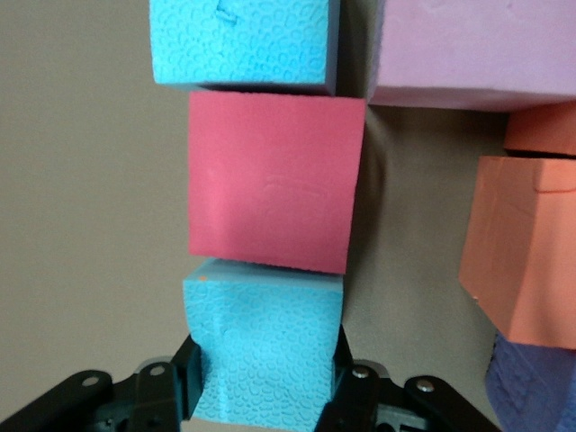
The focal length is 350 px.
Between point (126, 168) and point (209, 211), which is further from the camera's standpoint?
point (126, 168)

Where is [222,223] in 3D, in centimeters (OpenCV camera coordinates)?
(-2.5, 0.1, 12.6)

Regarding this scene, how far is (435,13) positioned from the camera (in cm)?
10.2

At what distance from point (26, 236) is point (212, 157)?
16.7 cm

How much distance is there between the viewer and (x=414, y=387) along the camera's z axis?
109 millimetres

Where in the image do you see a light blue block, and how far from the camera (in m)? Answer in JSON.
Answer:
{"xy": [263, 350], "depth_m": 0.131}

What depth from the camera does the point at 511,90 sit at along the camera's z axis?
0.341ft

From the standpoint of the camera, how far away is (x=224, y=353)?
0.435 ft

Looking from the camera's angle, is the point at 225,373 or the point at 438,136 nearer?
the point at 225,373

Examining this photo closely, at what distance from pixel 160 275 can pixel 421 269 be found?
5.71 inches

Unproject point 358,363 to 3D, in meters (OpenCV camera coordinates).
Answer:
(0.024, 0.050, 0.122)

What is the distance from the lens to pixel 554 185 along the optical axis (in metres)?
0.11

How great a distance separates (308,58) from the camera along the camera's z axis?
0.362ft

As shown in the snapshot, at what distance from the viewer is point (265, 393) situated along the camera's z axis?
0.13m

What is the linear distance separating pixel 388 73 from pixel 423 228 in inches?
3.47

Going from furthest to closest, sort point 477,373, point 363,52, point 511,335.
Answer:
point 477,373 → point 363,52 → point 511,335

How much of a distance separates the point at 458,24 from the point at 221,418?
0.16 m

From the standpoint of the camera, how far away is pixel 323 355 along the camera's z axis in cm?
12.9
